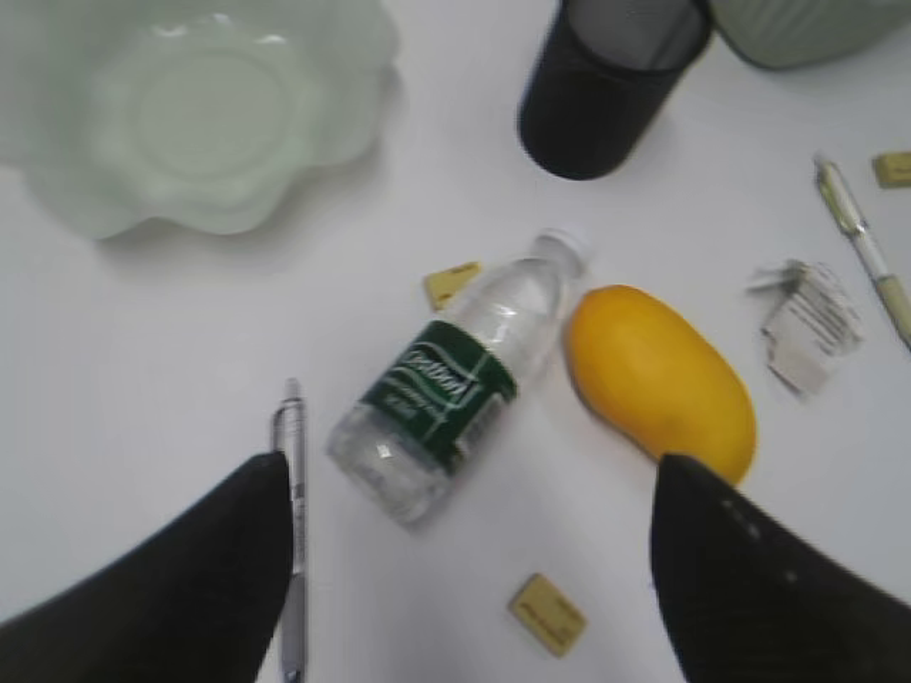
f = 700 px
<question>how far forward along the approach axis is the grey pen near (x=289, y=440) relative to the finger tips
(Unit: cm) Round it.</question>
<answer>~20 centimetres</answer>
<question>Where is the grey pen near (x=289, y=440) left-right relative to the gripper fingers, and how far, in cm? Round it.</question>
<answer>left 9 centimetres</answer>
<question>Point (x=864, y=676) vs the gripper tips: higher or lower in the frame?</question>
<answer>lower</answer>
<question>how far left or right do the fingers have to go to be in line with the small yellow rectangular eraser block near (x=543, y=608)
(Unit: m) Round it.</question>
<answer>right 0.04 metres</answer>
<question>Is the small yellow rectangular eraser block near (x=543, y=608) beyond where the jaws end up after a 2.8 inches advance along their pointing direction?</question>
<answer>yes</answer>
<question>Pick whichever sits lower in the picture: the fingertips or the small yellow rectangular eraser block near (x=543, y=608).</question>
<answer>the small yellow rectangular eraser block near (x=543, y=608)</answer>
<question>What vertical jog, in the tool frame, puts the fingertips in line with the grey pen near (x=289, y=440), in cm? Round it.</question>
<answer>down 11 centimetres</answer>
